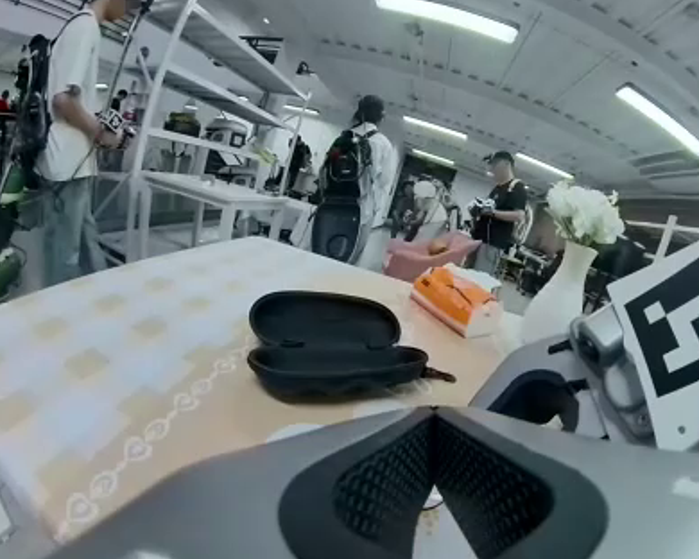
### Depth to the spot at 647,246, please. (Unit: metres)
2.42 meters

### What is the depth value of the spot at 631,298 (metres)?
0.09 meters

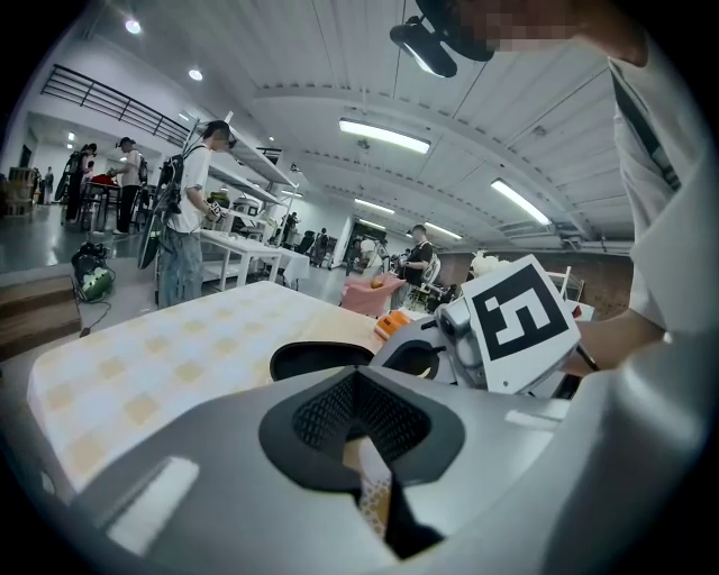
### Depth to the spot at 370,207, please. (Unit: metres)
4.69 meters

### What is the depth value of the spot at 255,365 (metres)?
0.21 meters

